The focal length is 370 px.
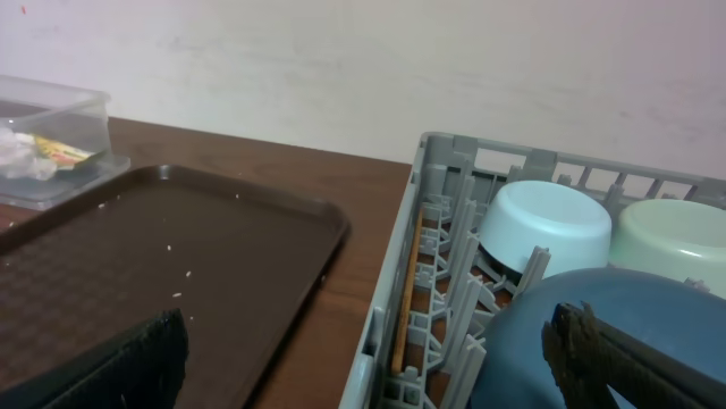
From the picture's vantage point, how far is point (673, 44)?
47.9cm

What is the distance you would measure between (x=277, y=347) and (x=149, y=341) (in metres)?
0.215

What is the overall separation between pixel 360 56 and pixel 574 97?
31.9cm

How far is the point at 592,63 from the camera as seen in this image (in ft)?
1.654

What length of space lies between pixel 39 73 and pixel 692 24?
1.034 m

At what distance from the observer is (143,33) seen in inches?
23.57

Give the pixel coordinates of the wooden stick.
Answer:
(407, 289)

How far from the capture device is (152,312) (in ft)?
0.973

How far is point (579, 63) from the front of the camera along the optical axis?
1.665 ft

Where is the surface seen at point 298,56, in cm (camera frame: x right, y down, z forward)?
(-9.5, -22.8, 57.1)

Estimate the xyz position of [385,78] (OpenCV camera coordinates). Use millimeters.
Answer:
(39, -189, 563)

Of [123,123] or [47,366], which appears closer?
[47,366]

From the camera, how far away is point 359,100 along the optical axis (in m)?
0.587

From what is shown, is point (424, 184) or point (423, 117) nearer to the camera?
point (424, 184)

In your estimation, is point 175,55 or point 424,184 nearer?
point 424,184

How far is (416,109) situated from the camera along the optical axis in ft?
1.894

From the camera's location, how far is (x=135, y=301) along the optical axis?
1.001 ft

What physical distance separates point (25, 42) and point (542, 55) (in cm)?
86.1
